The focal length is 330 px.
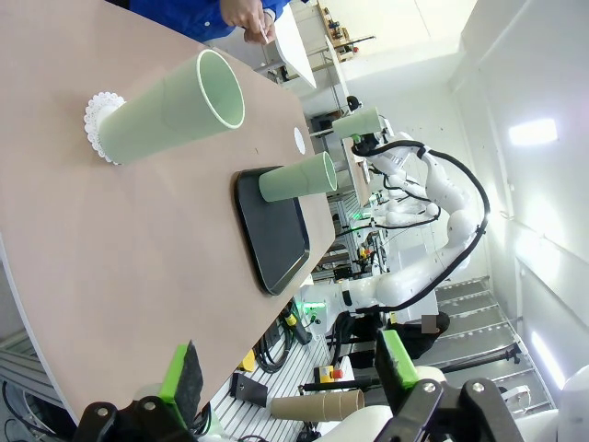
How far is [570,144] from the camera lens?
2069mm

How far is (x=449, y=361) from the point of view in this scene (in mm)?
3788

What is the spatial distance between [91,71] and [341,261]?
9.028 feet

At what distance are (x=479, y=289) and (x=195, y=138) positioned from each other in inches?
238.06

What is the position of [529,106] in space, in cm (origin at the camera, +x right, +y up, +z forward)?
(237.2, 118.9, 260.4)

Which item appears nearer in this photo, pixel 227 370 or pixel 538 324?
pixel 227 370

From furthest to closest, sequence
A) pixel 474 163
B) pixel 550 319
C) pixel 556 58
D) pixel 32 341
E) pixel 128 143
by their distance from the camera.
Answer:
pixel 474 163, pixel 550 319, pixel 556 58, pixel 128 143, pixel 32 341

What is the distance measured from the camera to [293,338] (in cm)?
106.0

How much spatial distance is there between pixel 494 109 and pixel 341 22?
8.568 feet

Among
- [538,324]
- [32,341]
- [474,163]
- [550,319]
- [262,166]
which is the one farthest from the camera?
[474,163]

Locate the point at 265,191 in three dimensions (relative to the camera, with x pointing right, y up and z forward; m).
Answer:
(-0.060, 0.072, 0.724)

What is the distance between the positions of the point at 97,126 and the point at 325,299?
98.2 cm

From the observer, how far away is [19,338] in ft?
1.729

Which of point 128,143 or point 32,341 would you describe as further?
point 128,143

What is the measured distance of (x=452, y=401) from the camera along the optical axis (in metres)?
0.079

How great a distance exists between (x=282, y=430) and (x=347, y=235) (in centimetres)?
195.9

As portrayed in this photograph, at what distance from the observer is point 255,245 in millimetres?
651

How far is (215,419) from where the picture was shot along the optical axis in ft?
1.994

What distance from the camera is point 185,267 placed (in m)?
0.446

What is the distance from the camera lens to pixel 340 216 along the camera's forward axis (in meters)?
2.728

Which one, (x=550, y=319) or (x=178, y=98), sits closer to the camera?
(x=178, y=98)

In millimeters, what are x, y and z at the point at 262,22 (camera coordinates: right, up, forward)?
(-69, 457, 658)

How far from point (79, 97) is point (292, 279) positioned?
58.0 centimetres
